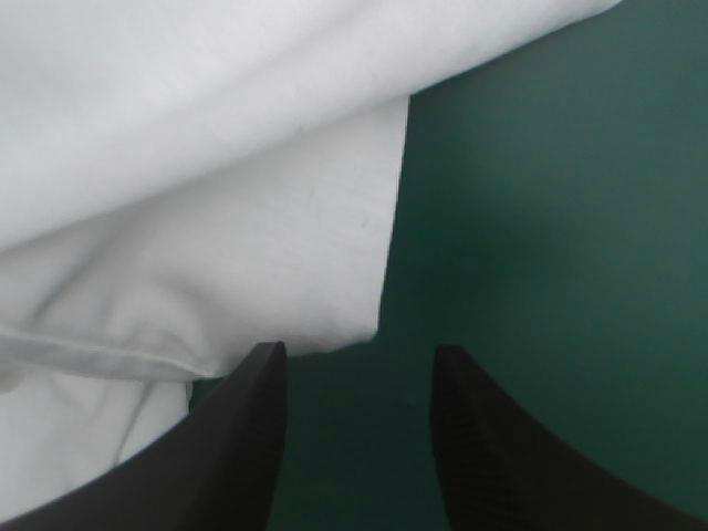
Which of the point at (657, 393) and the point at (269, 433) is at the front, depth-wise?
=> The point at (269, 433)
Depth estimate for the point at (549, 151), please. I need it in m.
=> Approx. 0.151 m
Report the point-to-point distance between the point at (558, 292) and the point at (657, 393). I need it in m.
=> Approx. 0.043 m
Determine whether the point at (444, 126) or the point at (585, 469) is closer to the camera.
=> The point at (585, 469)
What depth would a depth sensor at the camera report for the point at (558, 292), in m?
=> Approx. 0.159 m
The point at (263, 219) is how far from the camera, in m?
=> Approx. 0.143 m
The point at (263, 219) and the point at (444, 126): distance, in m?
=> Approx. 0.056 m
